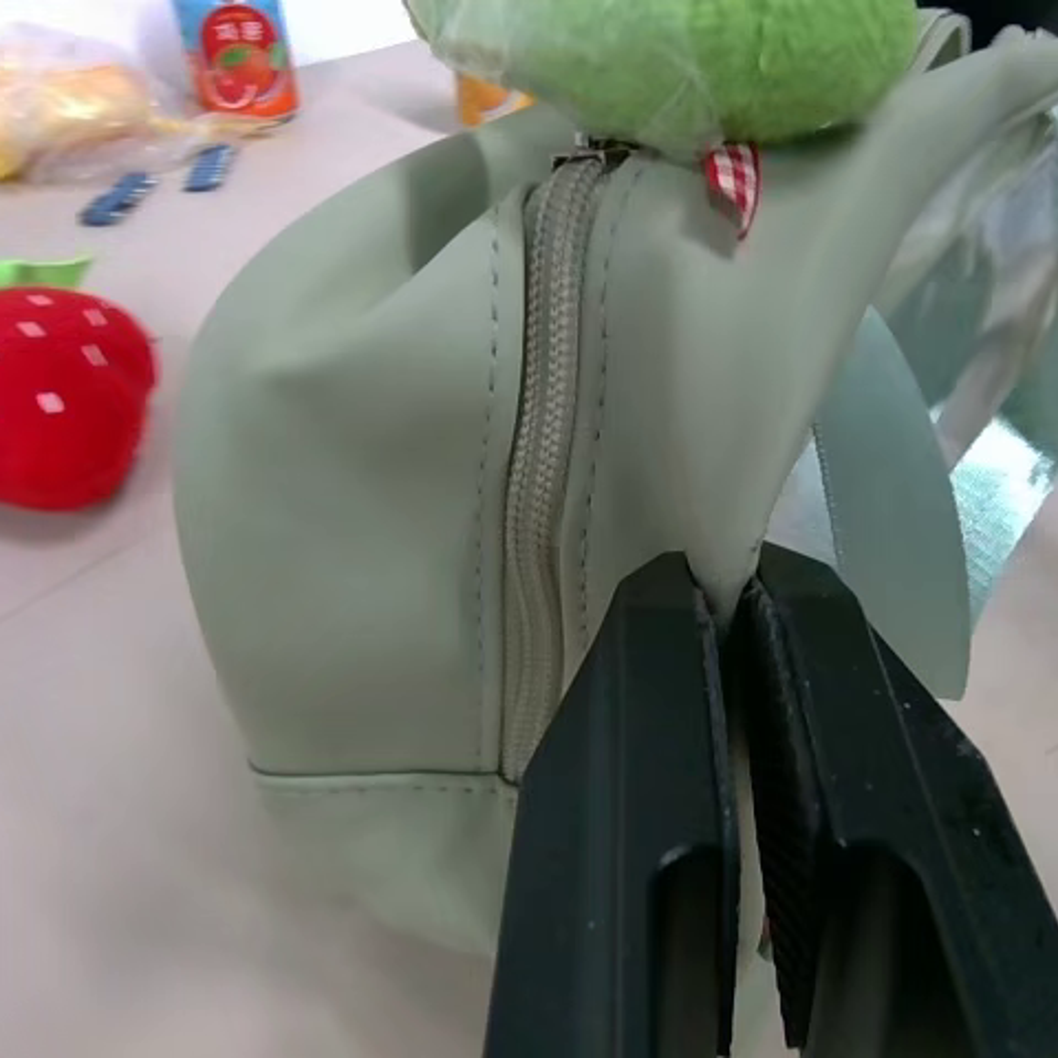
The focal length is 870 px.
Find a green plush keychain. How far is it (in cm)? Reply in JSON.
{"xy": [666, 76], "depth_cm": 9.7}
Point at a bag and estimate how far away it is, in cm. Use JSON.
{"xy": [523, 375], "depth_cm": 10.6}
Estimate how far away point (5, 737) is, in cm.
21.2
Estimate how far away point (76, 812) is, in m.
0.198
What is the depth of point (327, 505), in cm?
11.3
